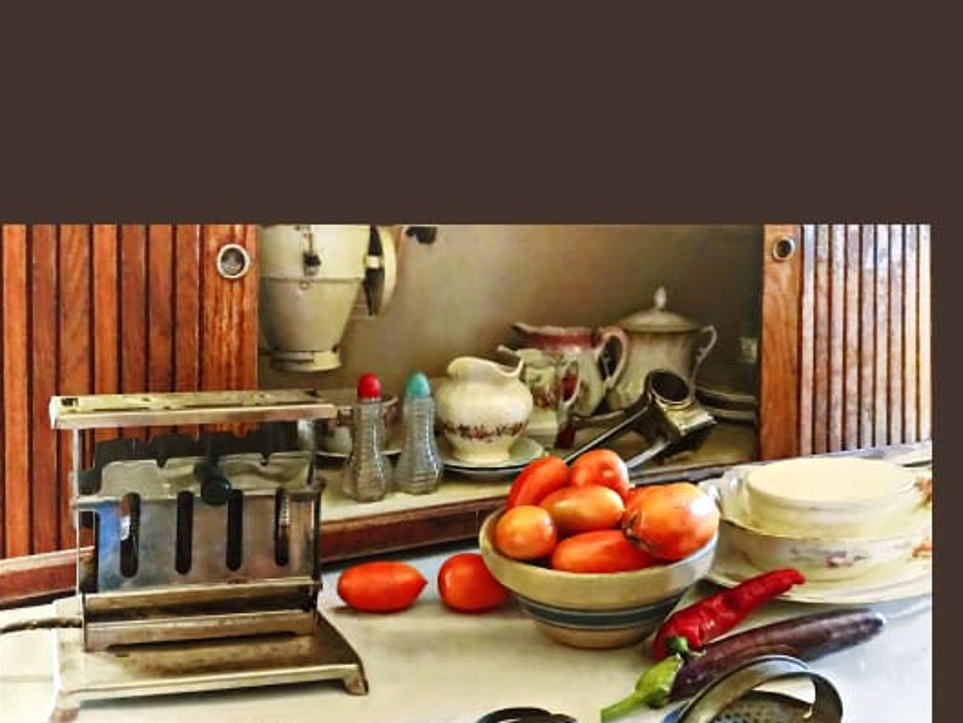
**Quick check: width of the bowl of tomatoes at column 597, row 548? (in cm) Number only.**
14

**Find the distance between the red chili pepper at column 723, row 610 and the bowl of tomatoes at column 597, row 548. (in cm) Number only.**
10

